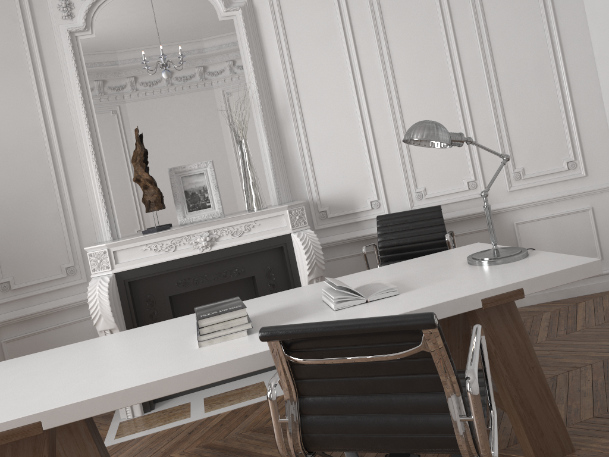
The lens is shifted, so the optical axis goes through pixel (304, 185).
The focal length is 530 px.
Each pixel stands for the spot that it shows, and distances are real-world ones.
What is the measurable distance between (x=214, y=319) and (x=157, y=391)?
35 cm

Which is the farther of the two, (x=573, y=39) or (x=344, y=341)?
(x=573, y=39)

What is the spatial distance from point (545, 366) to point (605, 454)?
0.88 metres

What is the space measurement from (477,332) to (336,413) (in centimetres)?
46

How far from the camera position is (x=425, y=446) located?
53.4 inches

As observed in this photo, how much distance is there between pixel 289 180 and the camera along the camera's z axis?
413 centimetres

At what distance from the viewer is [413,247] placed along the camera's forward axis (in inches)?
146

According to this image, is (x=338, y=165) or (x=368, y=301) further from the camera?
(x=338, y=165)

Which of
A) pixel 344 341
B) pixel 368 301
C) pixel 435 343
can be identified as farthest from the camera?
pixel 368 301

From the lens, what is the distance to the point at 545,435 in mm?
2083

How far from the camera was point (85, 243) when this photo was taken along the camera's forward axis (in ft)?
12.4

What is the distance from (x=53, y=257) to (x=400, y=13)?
311 centimetres

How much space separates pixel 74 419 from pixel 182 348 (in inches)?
18.1

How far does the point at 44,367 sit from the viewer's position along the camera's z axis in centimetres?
216

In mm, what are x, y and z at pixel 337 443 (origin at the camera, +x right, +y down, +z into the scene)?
(91, 707, 1446)

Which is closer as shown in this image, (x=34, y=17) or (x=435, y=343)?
(x=435, y=343)

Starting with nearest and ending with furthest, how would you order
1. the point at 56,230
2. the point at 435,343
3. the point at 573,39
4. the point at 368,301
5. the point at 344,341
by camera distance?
the point at 435,343, the point at 344,341, the point at 368,301, the point at 56,230, the point at 573,39

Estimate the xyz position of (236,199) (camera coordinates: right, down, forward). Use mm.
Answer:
(-517, 101, 3992)

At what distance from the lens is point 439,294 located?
6.69ft

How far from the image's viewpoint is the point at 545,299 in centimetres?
402

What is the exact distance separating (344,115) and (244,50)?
912mm

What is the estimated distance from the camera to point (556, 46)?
3.98 metres

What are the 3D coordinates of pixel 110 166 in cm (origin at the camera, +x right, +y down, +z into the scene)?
(-141, -14, 381)
